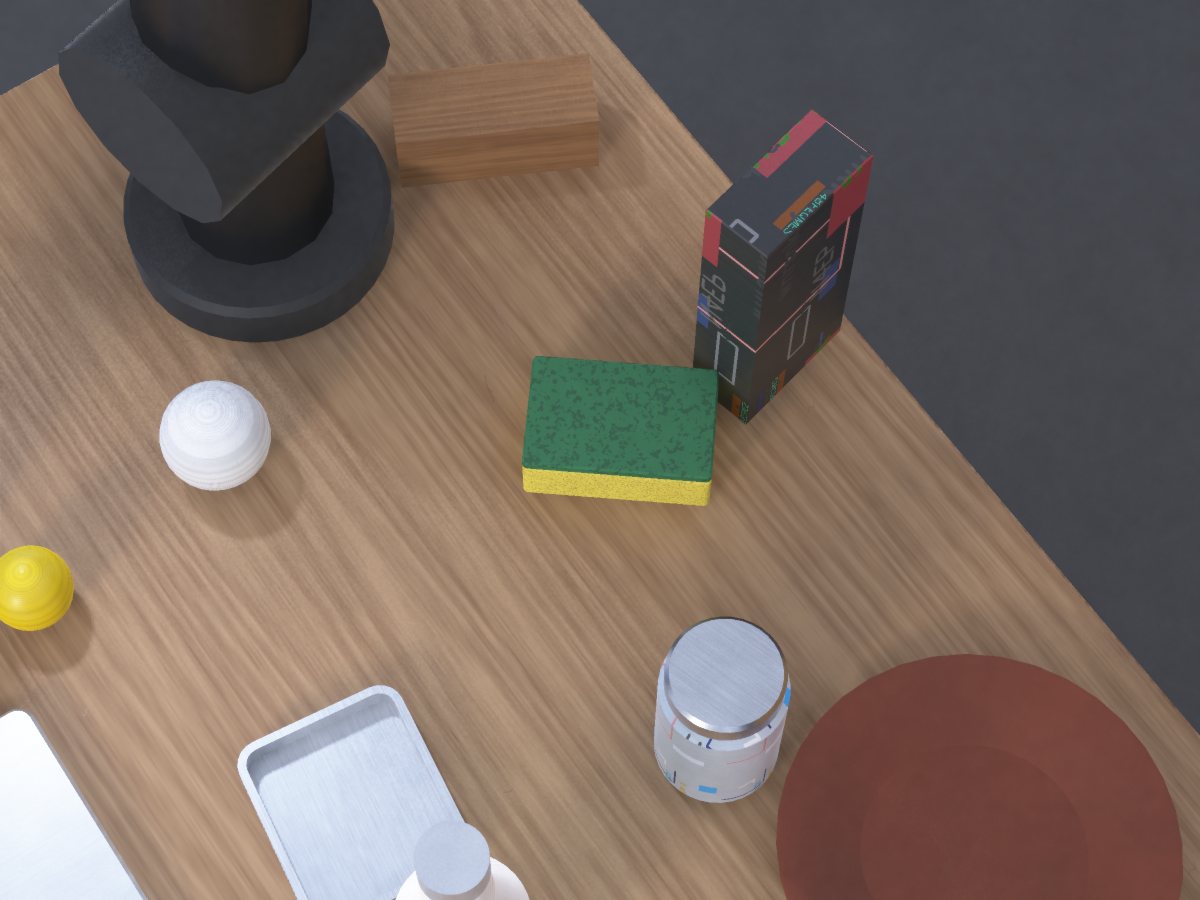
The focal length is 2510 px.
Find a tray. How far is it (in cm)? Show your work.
Location: (347, 796)
Edge pixels: (272, 844), (436, 768)
Apparent size = sqrt((436 - 272)**2 + (844 - 768)**2) = 181 px
Actual size ~ 8.7 cm
Distance = focal length * actual size / apparent size = 2510 * 8.7 / 181 = 120.6 cm
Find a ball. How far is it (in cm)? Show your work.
Location: (34, 588)
Edge pixels: (36, 546), (36, 629)
Apparent size = 629 - 546 = 83 px
Actual size ~ 4.1 cm
Distance = focal length * actual size / apparent size = 2510 * 4.1 / 83 = 124.0 cm
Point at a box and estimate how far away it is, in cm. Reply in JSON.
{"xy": [779, 262], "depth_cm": 118.6}
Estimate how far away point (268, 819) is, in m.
1.214
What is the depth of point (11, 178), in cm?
138.9
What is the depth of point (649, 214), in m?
1.381
